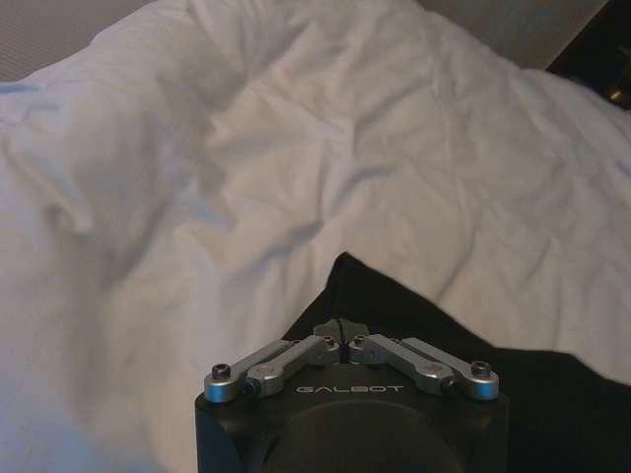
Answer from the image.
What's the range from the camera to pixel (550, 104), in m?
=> 1.191 meters
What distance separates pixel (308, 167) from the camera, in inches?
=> 17.0 inches
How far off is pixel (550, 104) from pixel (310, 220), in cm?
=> 115.7 centimeters
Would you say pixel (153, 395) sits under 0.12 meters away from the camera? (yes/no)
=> no
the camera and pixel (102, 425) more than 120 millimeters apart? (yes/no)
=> yes
